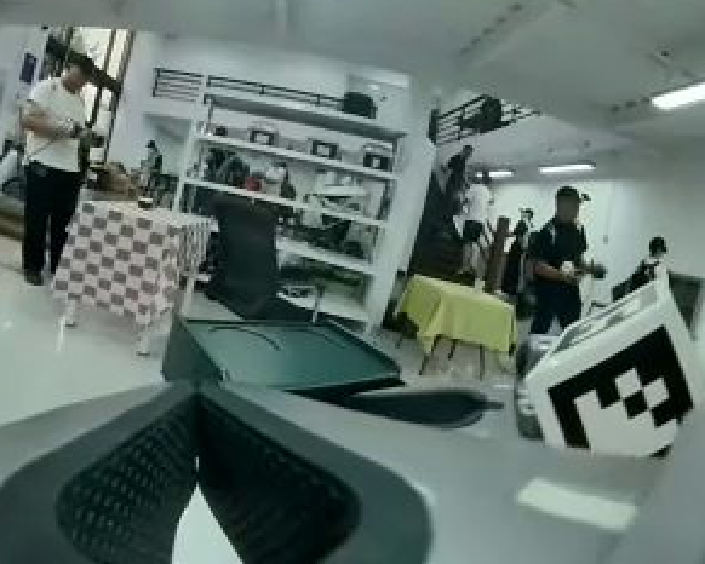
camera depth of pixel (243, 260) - 181 cm.
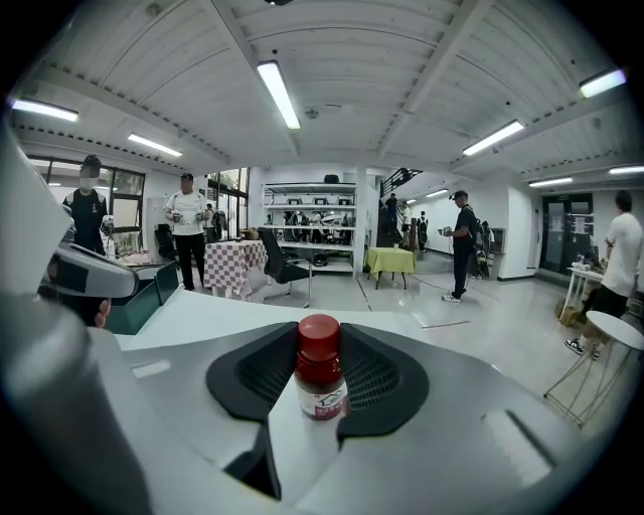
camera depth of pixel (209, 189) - 487 cm.
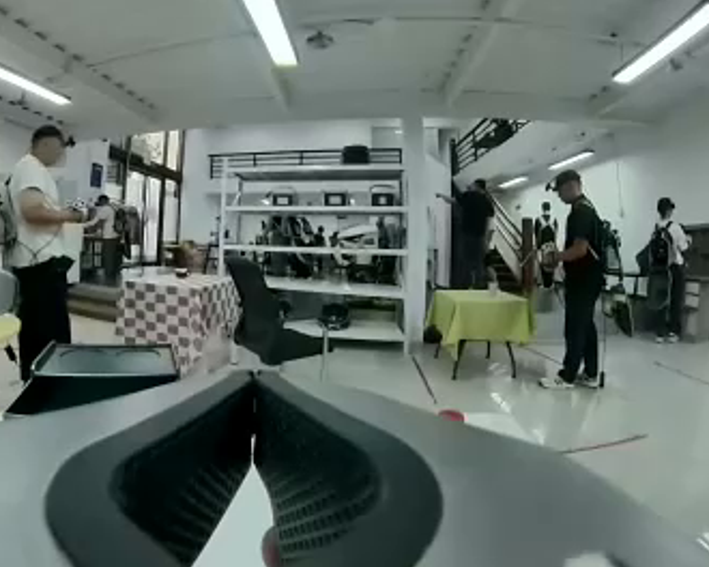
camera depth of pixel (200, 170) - 497 cm.
